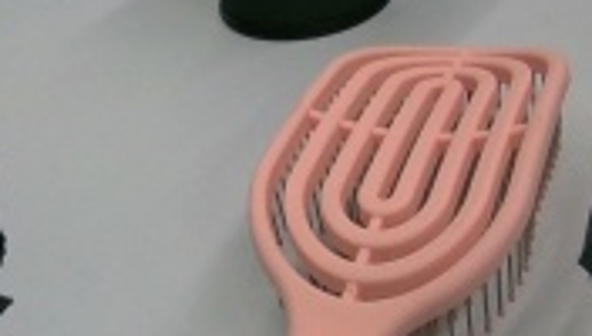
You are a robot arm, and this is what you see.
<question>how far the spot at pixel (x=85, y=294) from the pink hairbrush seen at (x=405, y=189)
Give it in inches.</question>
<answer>About 4.1 inches.</answer>
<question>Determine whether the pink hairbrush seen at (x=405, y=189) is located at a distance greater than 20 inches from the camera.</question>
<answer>No.</answer>
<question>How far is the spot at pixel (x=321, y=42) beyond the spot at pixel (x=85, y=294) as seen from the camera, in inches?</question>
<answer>About 4.1 inches.</answer>
